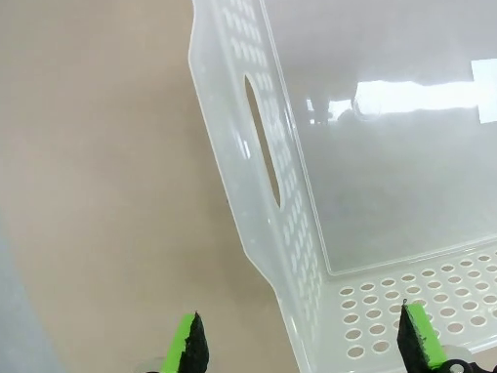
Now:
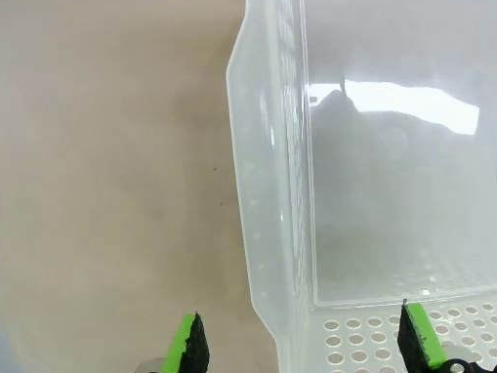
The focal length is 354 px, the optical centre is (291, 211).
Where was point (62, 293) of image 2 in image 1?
[125, 341]
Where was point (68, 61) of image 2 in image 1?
[83, 144]
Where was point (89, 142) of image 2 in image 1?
[118, 208]
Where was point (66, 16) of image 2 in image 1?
[71, 107]
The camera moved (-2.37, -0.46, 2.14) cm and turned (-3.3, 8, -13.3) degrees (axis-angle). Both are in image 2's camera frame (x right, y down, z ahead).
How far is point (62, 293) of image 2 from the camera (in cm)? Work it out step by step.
Match in image 1: (125, 341)
Lens distortion: too large to triangulate
Depth by eye ≈ 20.4 cm
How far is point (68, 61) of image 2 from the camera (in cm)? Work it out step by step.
Match in image 1: (83, 144)
Lens distortion: too large to triangulate
Depth by eye ≈ 15.0 cm
